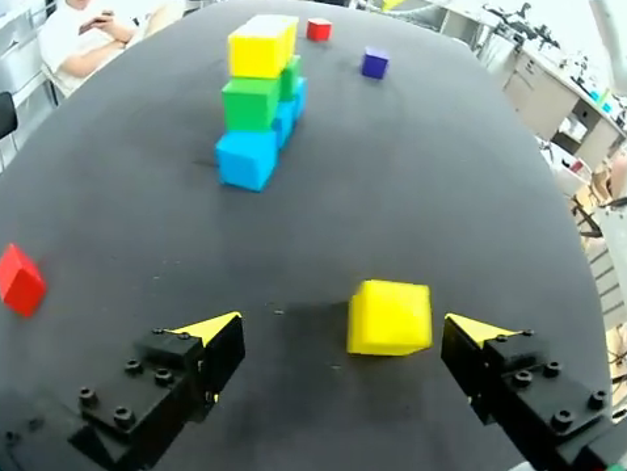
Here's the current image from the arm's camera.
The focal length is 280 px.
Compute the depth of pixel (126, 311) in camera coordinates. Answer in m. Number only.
0.127

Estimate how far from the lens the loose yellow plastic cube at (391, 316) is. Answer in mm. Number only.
116

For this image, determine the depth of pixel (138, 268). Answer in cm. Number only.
14.2

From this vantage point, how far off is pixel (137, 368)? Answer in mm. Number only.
59

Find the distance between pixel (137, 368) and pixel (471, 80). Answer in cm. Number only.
54.6

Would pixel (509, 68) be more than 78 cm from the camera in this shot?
Yes.

